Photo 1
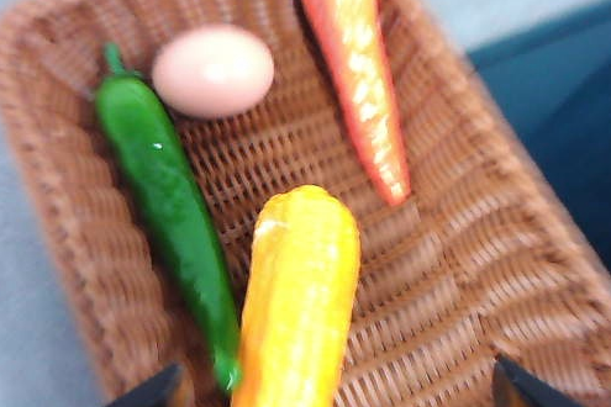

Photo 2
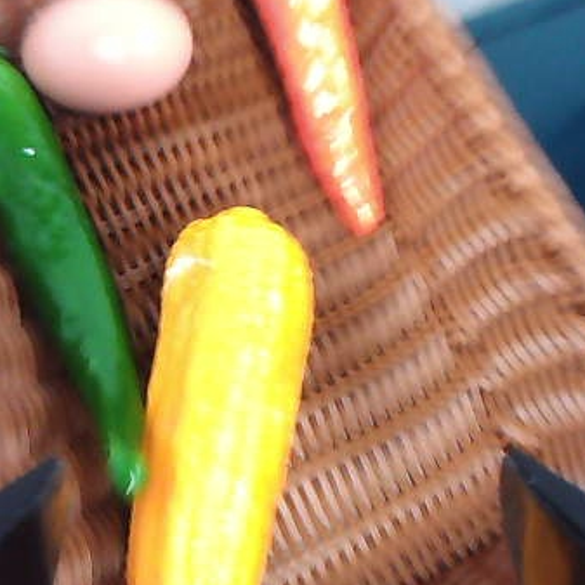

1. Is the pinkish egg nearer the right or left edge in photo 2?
left
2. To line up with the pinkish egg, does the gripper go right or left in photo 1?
left
